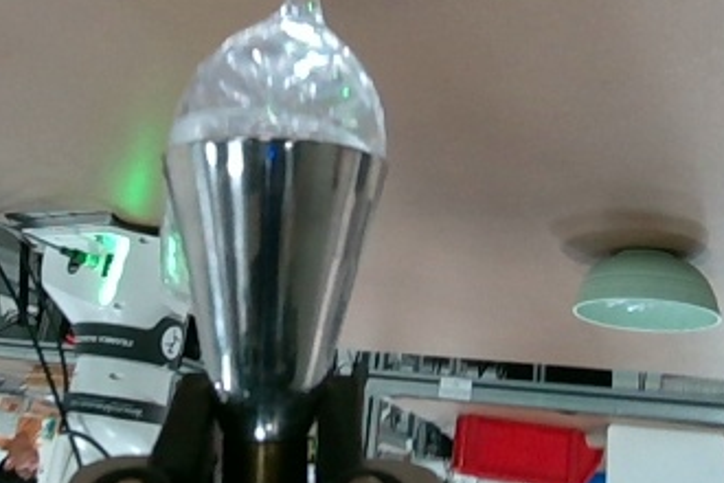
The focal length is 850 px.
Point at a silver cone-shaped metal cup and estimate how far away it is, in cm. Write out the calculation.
Position in the image: (273, 214)
Endpoints: (275, 141), (275, 440)
Span in pixels = 440 - 141 = 299 px
Physical span ≈ 5.0 cm
Depth = focal length × physical span / span in pixels = 850 × 5.0 / 299 = 14.2 cm
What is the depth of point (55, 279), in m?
0.995
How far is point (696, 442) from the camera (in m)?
1.962
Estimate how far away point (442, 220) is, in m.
0.802
